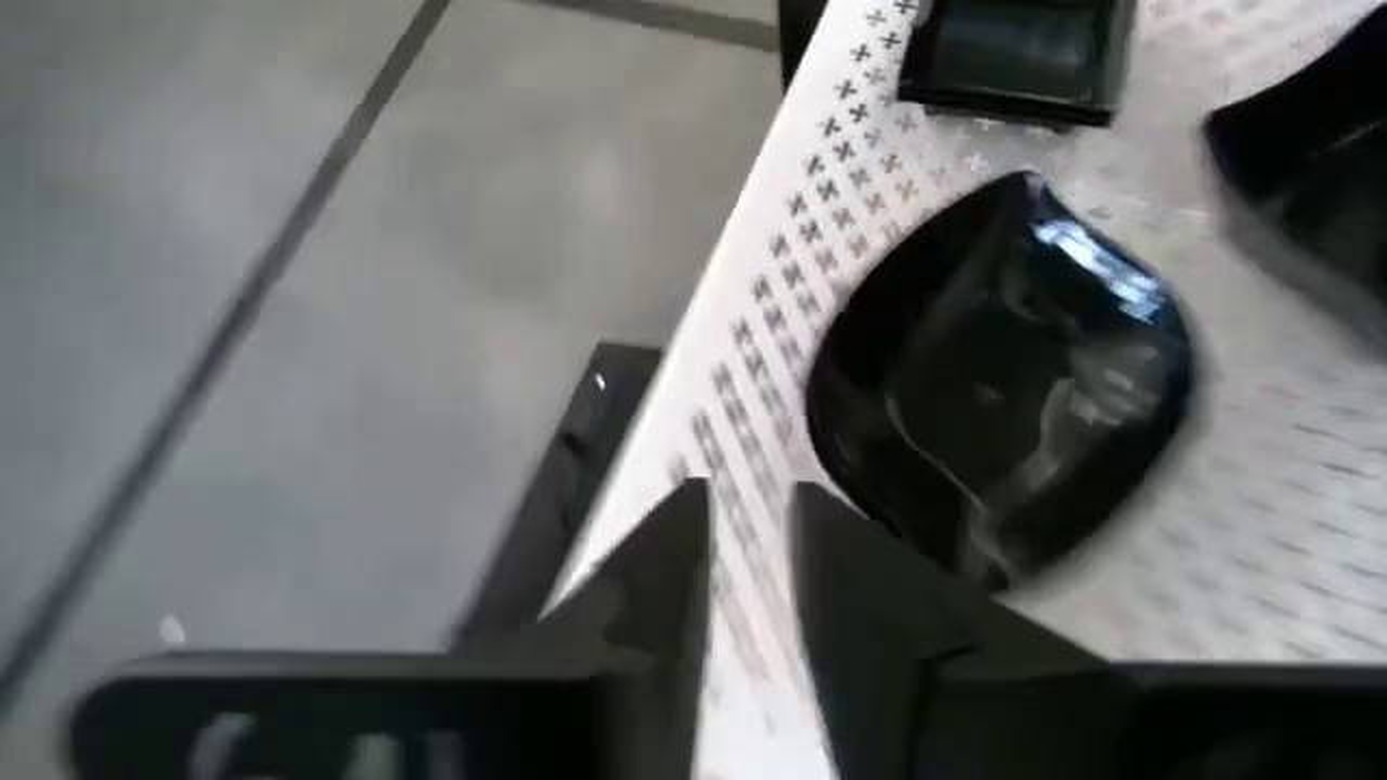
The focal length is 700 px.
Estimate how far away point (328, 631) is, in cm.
127.9
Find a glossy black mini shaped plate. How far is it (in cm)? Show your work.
Position in the image: (1004, 369)
Endpoints: (869, 276), (1128, 490)
Size in the image = √((1128 − 869)² + (490 − 276)²) = 336 px
Physical size ≈ 7.9 cm
Distance from the camera = focal length × physical size / size in the image = 700 × 7.9 / 336 = 16.5 cm
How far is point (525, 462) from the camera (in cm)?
129.6
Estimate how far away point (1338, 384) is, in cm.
17.9
